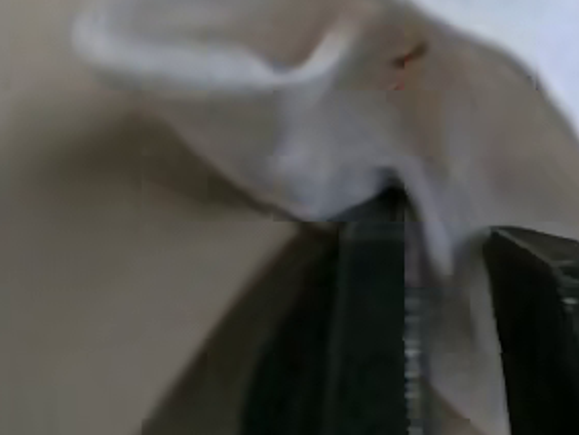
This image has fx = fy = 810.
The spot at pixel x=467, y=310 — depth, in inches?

3.9 in

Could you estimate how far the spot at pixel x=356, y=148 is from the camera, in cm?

9.3 cm

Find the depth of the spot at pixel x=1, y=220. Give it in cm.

9.3 cm

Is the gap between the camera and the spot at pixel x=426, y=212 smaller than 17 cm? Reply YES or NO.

YES

